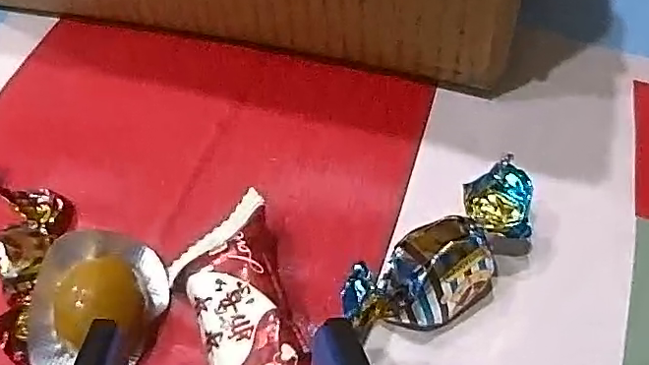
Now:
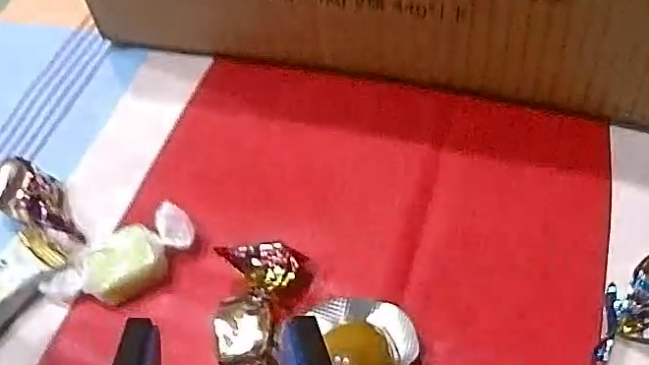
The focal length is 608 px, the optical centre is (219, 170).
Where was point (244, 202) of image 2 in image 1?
[50, 149]
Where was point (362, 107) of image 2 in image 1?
[176, 63]
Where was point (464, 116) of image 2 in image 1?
[275, 73]
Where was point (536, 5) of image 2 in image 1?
out of view
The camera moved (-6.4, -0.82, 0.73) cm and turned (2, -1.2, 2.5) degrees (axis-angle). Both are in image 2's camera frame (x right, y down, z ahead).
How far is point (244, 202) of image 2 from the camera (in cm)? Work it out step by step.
Match in image 1: (50, 149)
Lens distortion: small
Without the rotation = (50, 149) rotated by (-2, 1.2, -2.5) degrees = (63, 177)
Disparity in x = 63 - 244 = -181 px
Pixels from centre = 63 - 219 = -156 px
Depth = (focal length × move right - pixels from centre × move ahead) / disparity = (608 × (-6.4) - (-156) × 0.73) / (-181) = (-3891.2 - (-113.88)) / (-181) = -3777.32 / (-181) = 20.9 cm
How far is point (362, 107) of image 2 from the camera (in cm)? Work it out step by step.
Match in image 1: (176, 63)
Lens distortion: small
Without the rotation = (176, 63) rotated by (-2, 1.2, -2.5) degrees = (185, 87)
Disparity in x = 185 - 362 = -177 px
Pixels from centre = 185 - 219 = -34 px
Depth = (focal length × move right - pixels from centre × move ahead) / disparity = (608 × (-6.4) - (-34) × 0.73) / (-177) = (-3891.2 - (-24.82)) / (-177) = -3866.38 / (-177) = 21.8 cm
